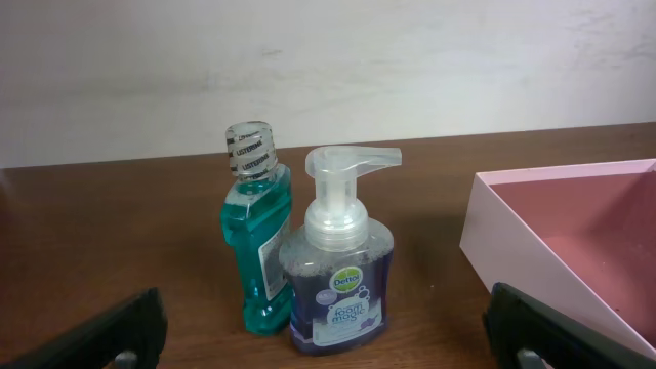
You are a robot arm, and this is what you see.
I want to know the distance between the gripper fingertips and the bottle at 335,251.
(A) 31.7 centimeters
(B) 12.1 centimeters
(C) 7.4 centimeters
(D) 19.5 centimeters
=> B
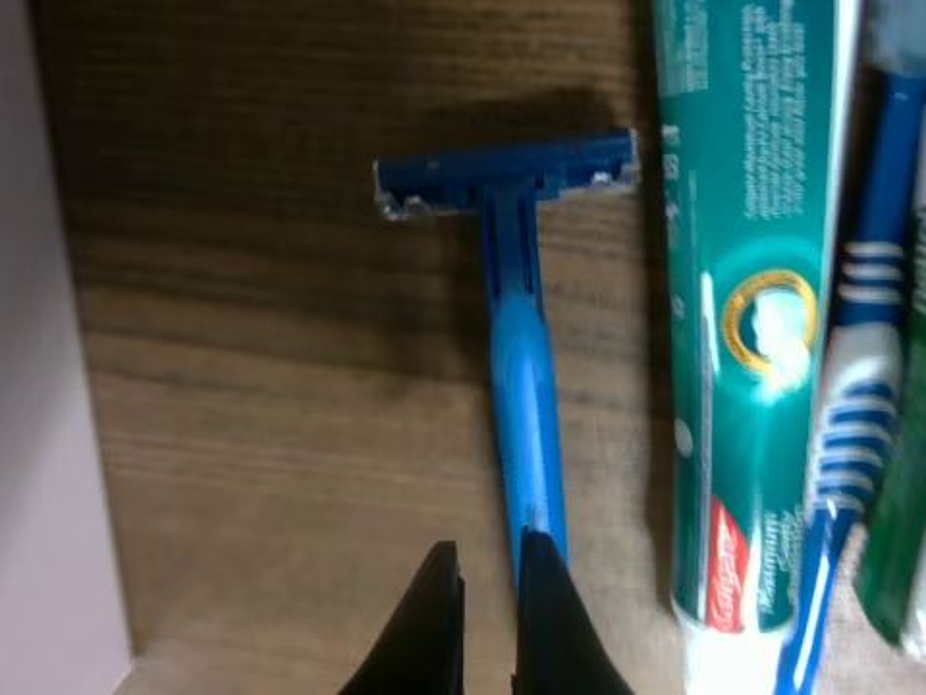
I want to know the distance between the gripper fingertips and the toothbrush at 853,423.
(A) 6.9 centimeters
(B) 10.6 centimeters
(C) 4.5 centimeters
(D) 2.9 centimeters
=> A
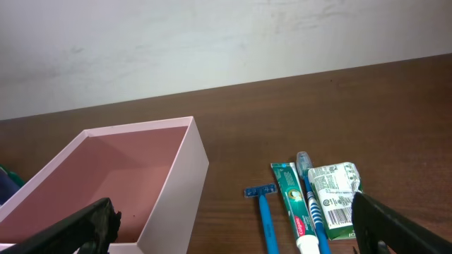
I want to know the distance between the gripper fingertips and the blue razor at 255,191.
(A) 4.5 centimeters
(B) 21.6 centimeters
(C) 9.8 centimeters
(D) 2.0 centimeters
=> B
